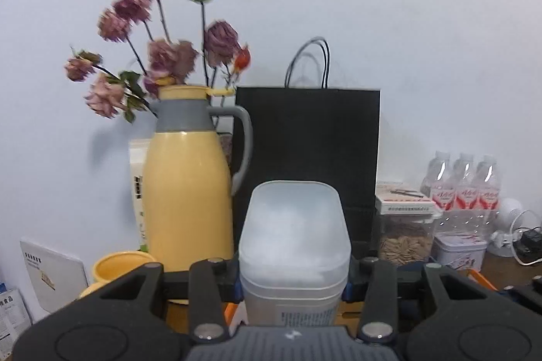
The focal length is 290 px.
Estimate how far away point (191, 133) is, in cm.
36.4
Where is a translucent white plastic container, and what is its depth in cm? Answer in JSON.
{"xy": [295, 228], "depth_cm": 11.0}
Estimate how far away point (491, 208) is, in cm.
52.3
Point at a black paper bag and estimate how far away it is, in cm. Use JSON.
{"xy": [308, 158], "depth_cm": 48.4}
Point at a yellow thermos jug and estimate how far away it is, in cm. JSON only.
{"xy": [189, 197], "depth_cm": 35.6}
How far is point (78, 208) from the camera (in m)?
0.664
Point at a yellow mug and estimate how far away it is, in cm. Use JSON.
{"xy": [119, 266], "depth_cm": 34.8}
